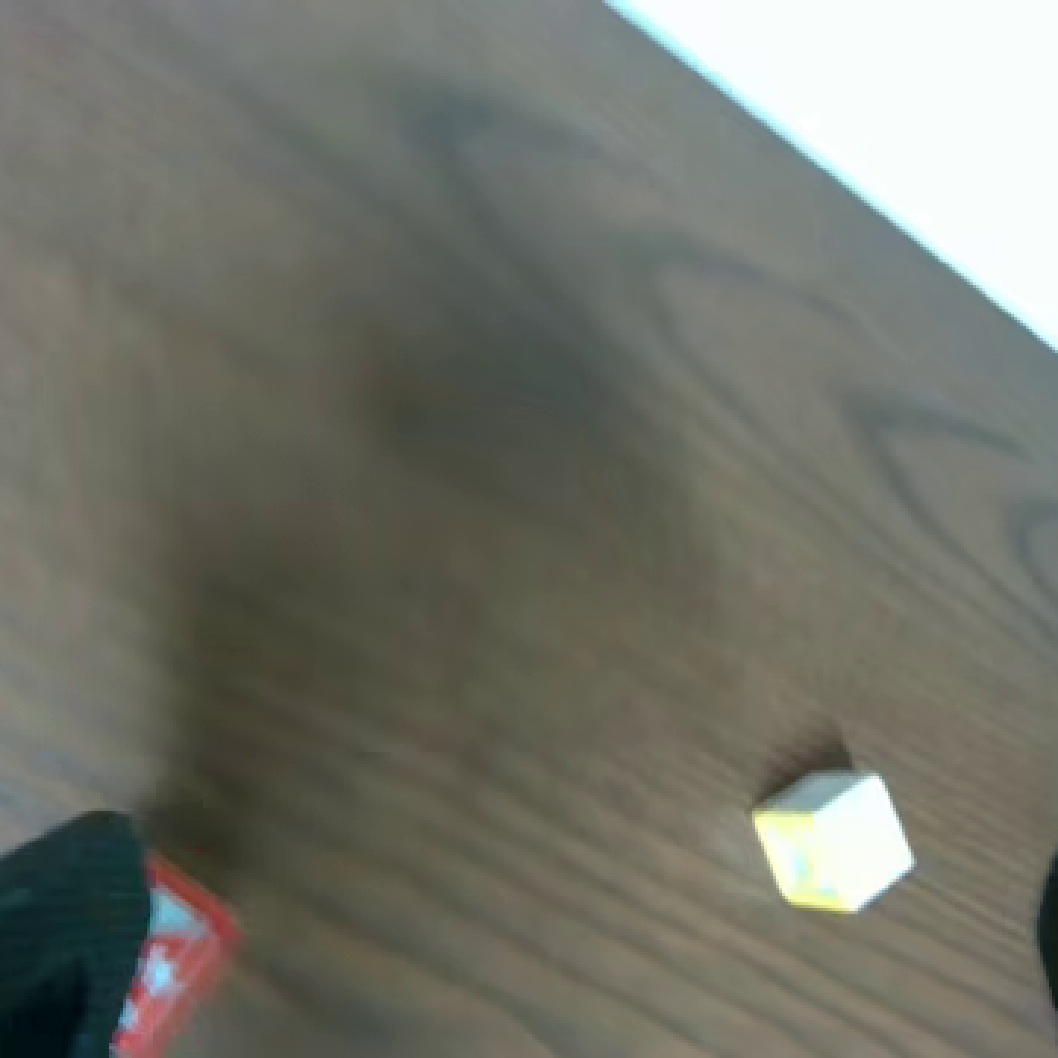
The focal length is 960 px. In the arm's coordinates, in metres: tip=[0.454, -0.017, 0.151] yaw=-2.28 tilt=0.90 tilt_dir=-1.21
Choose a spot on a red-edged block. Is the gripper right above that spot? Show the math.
Red-edged block: at (189, 944)
Where the gripper would land: (232, 840)
Error right in the image ~ -0.012 m
Error up in the image ~ -0.020 m
Image right, in the arm's axes = (cos(yaw), sin(yaw)) = (cos(-2.28), sin(-2.28)) = (-0.651, -0.759)
Image up, in the arm's axes = (-sin(yaw), cos(yaw)) = (0.759, -0.651)
Move = error right * image right + error up * image up = -0.012 * (-0.651, -0.759) + (-0.020) * (0.759, -0.651) = (-0.007, 0.022) m
Target = tip + move = (0.454, -0.017) + (-0.007, 0.022) = (0.447, 0.005) m
Distance to move = sqrt((-0.007)**2 + 0.022**2) = 0.023 m
Lined up (within 0.02 m)? 0.023 >= 0.02, so no
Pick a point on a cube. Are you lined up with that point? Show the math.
Cube: at (830, 827)
Where the gripper would land: (232, 840)
Error right in the image ~ 0.163 m
Error up in the image ~ 0.005 m
Image right, in the arm's axes = (cos(yaw), sin(yaw)) = (cos(-2.28), sin(-2.28)) = (-0.651, -0.759)
Image up, in the arm's axes = (-sin(yaw), cos(yaw)) = (0.759, -0.651)
Move = error right * image right + error up * image up = 0.163 * (-0.651, -0.759) + 0.005 * (0.759, -0.651) = (-0.102, -0.127) m
Target = tip + move = (0.454, -0.017) + (-0.102, -0.127) = (0.352, -0.144) m
Distance to move = sqrt((-0.102)**2 + (-0.127)**2) = 0.163 m
Lined up (within 0.02 m)? 0.163 >= 0.02, so no
